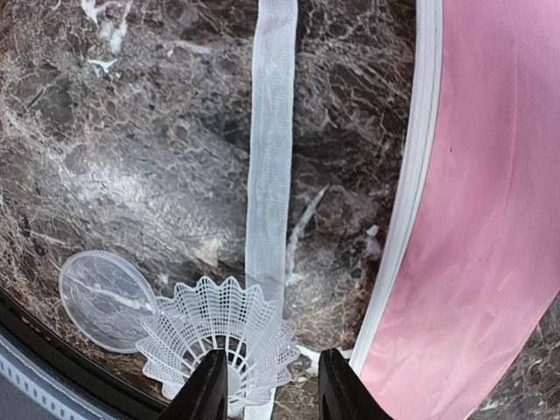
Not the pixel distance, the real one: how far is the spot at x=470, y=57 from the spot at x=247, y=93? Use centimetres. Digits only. 10.2
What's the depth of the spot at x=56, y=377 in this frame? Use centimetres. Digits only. 17.5
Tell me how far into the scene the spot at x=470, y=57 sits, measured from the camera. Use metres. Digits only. 0.100
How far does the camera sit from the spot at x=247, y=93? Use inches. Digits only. 4.8
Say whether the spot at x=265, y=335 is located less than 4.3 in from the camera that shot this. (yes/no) no
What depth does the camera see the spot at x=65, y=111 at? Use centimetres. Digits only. 12.6
